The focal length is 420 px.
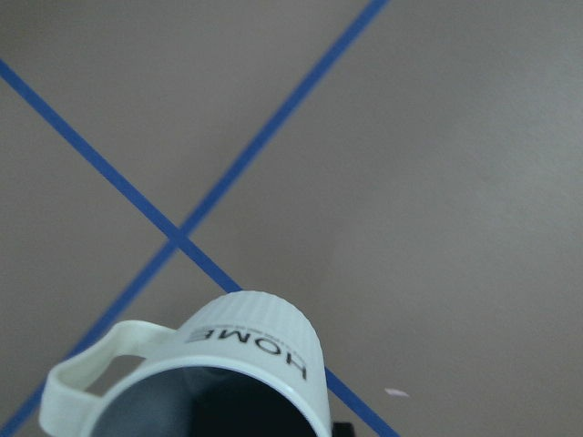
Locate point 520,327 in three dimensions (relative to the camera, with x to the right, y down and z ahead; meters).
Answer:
(0.159, 0.077, 0.293)

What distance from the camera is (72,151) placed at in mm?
323

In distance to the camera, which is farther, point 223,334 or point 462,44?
point 462,44

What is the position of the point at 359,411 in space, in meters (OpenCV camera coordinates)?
(0.047, 0.139, 0.299)

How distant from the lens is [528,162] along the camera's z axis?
297 mm

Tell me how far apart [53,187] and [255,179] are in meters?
0.157

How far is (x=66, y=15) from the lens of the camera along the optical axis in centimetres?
32.8

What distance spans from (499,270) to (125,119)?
29.6 centimetres

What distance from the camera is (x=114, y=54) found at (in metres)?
0.323

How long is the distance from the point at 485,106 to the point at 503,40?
1.97 inches

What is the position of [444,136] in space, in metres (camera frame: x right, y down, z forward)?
(0.109, -0.058, 0.302)

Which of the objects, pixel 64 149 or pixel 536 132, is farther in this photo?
pixel 64 149

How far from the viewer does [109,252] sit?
0.317 m

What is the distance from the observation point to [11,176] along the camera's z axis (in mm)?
326

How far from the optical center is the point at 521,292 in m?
0.294

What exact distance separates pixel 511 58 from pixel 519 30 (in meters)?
0.022

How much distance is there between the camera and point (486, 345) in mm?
295

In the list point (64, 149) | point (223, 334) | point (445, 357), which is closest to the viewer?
point (223, 334)

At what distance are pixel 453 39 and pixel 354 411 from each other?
10.91 inches

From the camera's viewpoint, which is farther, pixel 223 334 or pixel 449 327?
pixel 449 327

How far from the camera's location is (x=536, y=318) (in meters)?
0.293

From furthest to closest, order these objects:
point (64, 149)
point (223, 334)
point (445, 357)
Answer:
point (64, 149)
point (445, 357)
point (223, 334)

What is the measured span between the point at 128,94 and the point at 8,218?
0.134 m
